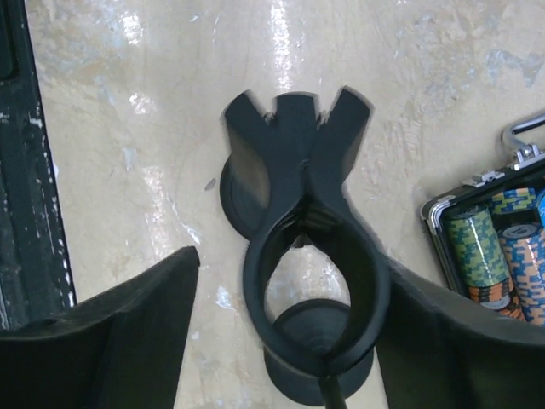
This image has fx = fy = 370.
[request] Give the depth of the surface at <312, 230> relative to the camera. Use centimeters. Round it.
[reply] About 13 cm from the camera.
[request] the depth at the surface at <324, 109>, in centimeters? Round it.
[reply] Approximately 34 cm.
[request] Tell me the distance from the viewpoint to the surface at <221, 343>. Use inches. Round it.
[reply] 14 in, roughly.
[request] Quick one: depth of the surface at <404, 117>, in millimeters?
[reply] Roughly 346 mm.
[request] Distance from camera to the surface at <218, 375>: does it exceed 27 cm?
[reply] Yep
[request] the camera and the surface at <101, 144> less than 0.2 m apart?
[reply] Nope
